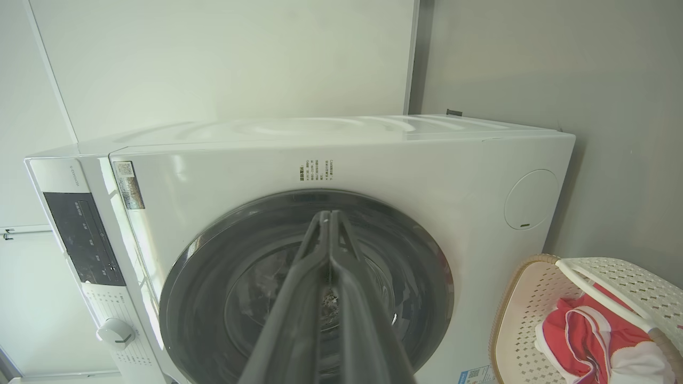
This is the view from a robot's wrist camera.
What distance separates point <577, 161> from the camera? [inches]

Approx. 17.3 in

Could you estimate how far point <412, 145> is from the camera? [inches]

Approx. 14.9 in

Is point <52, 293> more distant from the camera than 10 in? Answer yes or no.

Yes

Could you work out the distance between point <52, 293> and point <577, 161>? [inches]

Approx. 61.0 in

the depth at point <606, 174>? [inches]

Approx. 15.6 in

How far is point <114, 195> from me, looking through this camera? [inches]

Approx. 14.1 in

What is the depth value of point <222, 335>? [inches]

Approx. 17.8 in

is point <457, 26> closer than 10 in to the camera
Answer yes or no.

No

